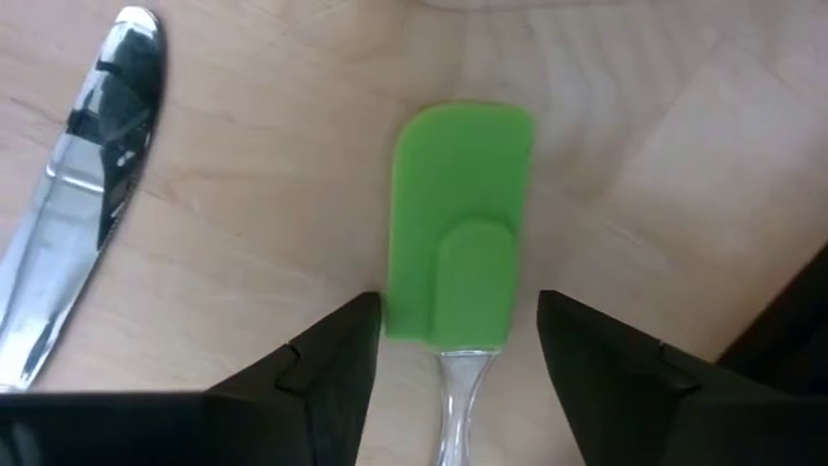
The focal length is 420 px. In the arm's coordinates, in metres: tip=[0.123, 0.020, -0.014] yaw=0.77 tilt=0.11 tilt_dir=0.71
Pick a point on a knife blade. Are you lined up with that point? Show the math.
Knife blade: pixel (89, 194)
Going straight down, the gripper lands at: (457, 306)
Gap right in the image ≈ -0.083 m
Gap up in the image ≈ 0.032 m
Image right, in the arm's axes = (cos(yaw), sin(yaw)) = (cos(0.77), sin(0.77)) = (0.718, 0.696)
Image up, in the arm's axes = (-sin(yaw), cos(yaw)) = (-0.696, 0.718)
Move = gap right × image right + gap up × image up = -0.083 × (0.718, 0.696) + 0.032 × (-0.696, 0.718) = (-0.082, -0.035) m
Target = tip + move = (0.123, 0.020) + (-0.082, -0.035) = (0.041, -0.015) m
Length of the move = √((-0.082)² + (-0.035)²) = 0.089 m
Lined up (within 0.02 m)? 0.089 ≥ 0.02, so no
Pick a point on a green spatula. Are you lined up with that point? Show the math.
Green spatula: pixel (462, 246)
Going straight down, the gripper lands at: (457, 306)
Gap right in the image ≈ -0.001 m
Gap up in the image ≈ 0.019 m
Image right, in the arm's axes = (cos(yaw), sin(yaw)) = (cos(0.77), sin(0.77)) = (0.718, 0.696)
Image up, in the arm's axes = (-sin(yaw), cos(yaw)) = (-0.696, 0.718)
Move = gap right × image right + gap up × image up = -0.001 × (0.718, 0.696) + 0.019 × (-0.696, 0.718) = (-0.014, 0.013) m
Target = tip + move = (0.123, 0.020) + (-0.014, 0.013) = (0.109, 0.033) m
Length of the move = √((-0.014)² + 0.013²) = 0.019 m
Lined up (within 0.02 m)? 0.019 < 0.02, so yes
